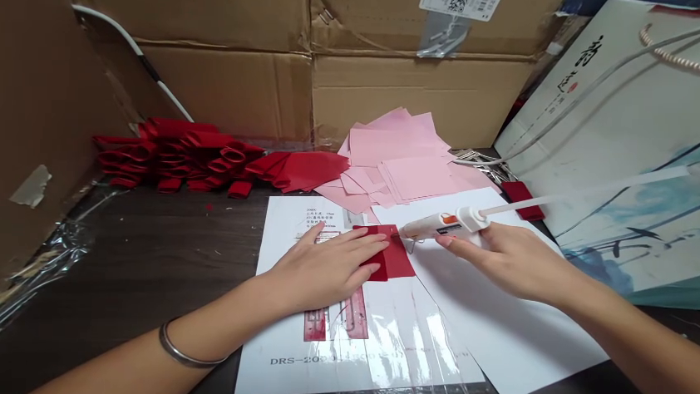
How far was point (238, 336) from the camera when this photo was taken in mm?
187

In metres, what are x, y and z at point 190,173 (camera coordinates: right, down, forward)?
(-0.223, -0.043, 0.378)

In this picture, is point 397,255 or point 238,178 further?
point 238,178

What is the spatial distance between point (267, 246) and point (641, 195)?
0.399 meters

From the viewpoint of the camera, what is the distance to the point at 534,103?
18.87 inches

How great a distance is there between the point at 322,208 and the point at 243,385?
0.870 ft

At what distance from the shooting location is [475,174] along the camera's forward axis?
451 millimetres

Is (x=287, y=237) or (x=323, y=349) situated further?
(x=287, y=237)

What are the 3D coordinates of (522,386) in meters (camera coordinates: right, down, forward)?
(0.150, 0.218, 0.204)

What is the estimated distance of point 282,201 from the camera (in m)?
0.380

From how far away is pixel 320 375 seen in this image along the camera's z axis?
0.648ft

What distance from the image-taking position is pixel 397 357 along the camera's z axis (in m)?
0.216

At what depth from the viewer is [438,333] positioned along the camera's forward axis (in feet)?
0.778

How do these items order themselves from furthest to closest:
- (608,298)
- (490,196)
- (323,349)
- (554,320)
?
(490,196), (554,320), (323,349), (608,298)

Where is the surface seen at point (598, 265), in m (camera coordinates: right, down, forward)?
(0.280, 0.103, 0.294)

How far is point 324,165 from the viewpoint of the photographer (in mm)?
410

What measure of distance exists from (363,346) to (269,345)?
8.7cm

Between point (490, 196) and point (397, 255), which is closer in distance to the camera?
point (397, 255)

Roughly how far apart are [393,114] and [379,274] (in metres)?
0.338

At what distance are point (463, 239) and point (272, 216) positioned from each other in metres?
0.237

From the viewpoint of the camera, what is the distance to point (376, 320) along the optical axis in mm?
244

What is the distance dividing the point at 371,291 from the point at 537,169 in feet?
1.192

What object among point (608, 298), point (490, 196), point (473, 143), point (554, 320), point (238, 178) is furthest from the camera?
point (473, 143)
